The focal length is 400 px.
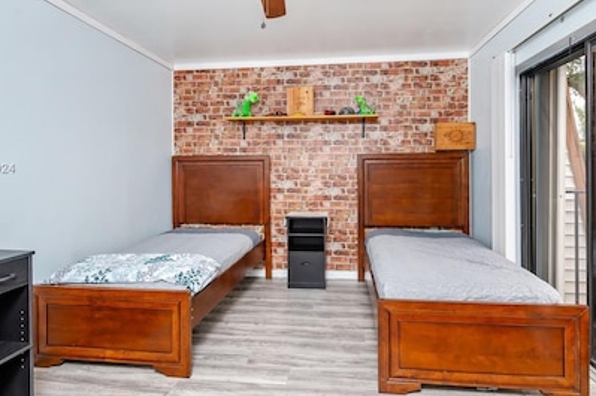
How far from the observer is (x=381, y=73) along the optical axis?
4.38 meters

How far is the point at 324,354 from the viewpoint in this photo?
2740mm

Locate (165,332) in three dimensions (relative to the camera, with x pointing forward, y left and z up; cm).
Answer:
(248, 79, -79)

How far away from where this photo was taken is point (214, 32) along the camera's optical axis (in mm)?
3583

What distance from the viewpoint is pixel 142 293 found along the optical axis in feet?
8.12

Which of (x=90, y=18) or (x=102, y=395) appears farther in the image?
(x=90, y=18)

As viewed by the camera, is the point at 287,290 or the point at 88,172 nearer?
the point at 88,172

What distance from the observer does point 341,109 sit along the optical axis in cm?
437

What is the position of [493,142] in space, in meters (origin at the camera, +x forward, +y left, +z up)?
(3.44, -1.70, 0.49)

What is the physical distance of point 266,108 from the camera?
4591mm

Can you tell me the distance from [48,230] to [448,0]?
3322 mm

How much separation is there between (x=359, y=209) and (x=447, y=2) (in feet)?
7.47

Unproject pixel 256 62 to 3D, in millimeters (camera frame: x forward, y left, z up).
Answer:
(4534, 479, 1577)

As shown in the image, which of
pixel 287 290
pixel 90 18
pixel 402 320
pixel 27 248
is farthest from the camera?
pixel 287 290

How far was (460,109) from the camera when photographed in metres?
4.33

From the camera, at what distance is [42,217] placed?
2.77m

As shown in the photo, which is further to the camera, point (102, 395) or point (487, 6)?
point (487, 6)

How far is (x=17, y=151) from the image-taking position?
256cm

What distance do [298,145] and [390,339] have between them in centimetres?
273

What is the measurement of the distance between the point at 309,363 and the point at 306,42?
2.88 m

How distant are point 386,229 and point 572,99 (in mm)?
2180

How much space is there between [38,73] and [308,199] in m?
2.82

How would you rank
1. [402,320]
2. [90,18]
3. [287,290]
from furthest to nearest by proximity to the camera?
[287,290]
[90,18]
[402,320]
